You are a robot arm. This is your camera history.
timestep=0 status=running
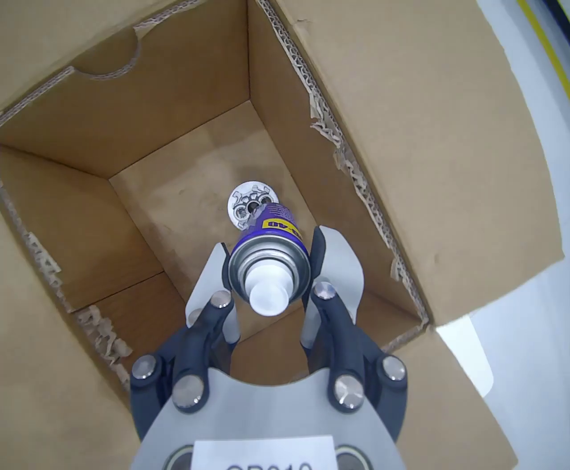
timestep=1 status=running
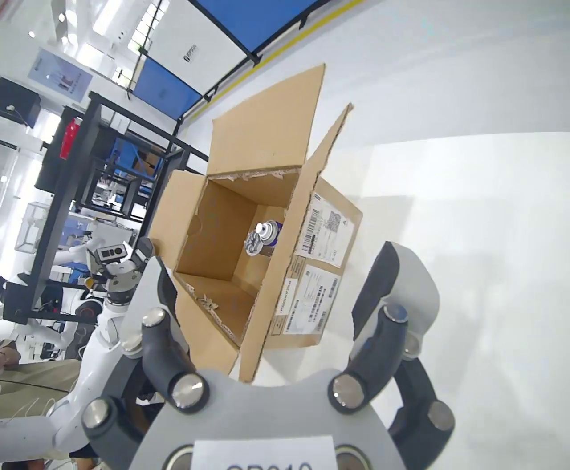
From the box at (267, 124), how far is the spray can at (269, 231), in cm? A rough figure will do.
roughly 19 centimetres

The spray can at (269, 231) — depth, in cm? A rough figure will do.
roughly 42 centimetres

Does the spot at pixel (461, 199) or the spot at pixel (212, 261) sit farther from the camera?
the spot at pixel (212, 261)

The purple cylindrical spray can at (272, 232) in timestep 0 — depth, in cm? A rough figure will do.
roughly 11 centimetres

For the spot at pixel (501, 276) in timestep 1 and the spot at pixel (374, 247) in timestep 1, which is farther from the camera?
the spot at pixel (374, 247) in timestep 1

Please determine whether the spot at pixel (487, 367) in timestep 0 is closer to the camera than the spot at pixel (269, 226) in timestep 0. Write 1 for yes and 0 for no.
0

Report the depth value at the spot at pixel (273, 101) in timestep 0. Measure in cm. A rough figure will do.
roughly 21 centimetres

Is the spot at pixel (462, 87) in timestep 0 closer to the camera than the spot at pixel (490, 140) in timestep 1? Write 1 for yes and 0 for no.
1

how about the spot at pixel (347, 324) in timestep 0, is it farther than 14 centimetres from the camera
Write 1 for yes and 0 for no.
0

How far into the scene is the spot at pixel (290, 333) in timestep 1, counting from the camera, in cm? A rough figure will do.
roughly 30 centimetres

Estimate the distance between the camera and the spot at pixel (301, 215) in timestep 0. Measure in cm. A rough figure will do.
roughly 30 centimetres

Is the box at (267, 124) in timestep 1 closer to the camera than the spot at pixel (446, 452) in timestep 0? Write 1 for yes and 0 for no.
0

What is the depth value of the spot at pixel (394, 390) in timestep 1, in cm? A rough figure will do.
roughly 26 centimetres

